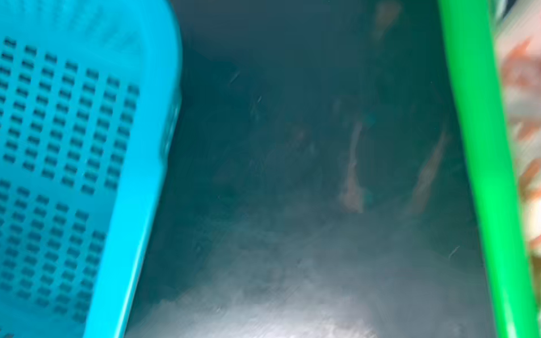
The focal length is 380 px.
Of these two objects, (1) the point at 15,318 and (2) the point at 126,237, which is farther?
(1) the point at 15,318

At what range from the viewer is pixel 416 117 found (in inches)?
9.22

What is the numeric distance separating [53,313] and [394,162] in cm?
26.0

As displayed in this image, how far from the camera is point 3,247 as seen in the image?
0.910 ft

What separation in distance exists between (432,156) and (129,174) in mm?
176

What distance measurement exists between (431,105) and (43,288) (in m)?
0.29

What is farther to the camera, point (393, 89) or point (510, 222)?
point (393, 89)

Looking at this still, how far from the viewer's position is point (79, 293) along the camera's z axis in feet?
0.90

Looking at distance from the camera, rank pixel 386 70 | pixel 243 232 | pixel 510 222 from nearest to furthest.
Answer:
1. pixel 510 222
2. pixel 386 70
3. pixel 243 232

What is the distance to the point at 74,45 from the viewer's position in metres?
0.25

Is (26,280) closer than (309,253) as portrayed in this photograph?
No

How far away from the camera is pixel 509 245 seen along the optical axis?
14.6 cm

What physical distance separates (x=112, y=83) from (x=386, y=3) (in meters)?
0.18

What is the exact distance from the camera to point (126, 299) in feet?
0.53

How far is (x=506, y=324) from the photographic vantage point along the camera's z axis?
15.3 cm

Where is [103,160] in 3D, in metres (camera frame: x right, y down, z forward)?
(-0.111, -0.004, 0.262)

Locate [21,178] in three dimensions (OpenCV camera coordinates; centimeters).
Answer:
(-17.0, 0.7, 27.1)

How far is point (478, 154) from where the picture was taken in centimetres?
14.6

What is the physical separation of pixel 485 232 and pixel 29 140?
279mm

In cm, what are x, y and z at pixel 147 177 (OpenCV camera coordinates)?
(-4.8, 0.4, 15.3)

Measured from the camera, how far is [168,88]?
0.15 metres

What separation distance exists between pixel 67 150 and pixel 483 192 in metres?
0.25

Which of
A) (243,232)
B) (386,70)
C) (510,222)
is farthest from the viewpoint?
(243,232)
